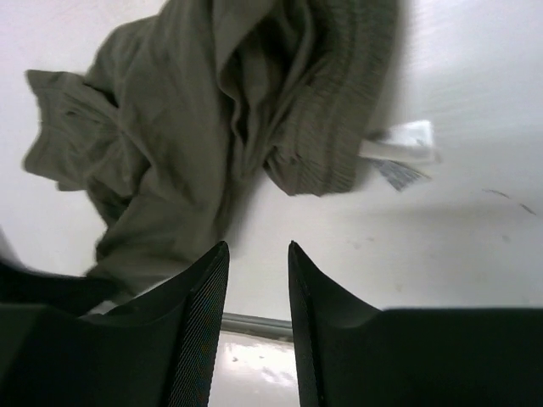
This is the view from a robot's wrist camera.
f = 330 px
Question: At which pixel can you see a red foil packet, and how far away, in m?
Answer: red foil packet not visible

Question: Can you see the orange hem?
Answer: no

